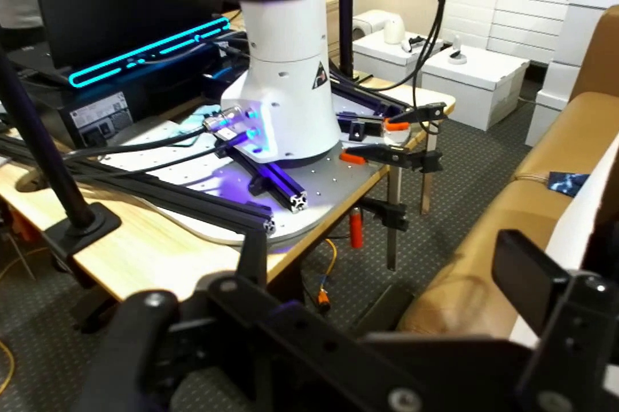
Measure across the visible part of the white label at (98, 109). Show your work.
Physical size ≈ 9.7 cm
Edges: (73, 120), (125, 99)
Apparent size = √((125 − 73)² + (120 − 99)²) = 56 px
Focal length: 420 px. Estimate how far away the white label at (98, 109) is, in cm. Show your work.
Depth = focal length × physical size / apparent size = 420 × 9.7 / 56 = 72.7 cm
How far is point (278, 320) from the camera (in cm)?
9.4
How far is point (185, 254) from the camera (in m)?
0.530
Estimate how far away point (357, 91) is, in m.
0.780
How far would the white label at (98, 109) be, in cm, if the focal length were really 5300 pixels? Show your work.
Depth = focal length × physical size / apparent size = 5300 × 9.7 / 56 = 918.0 cm
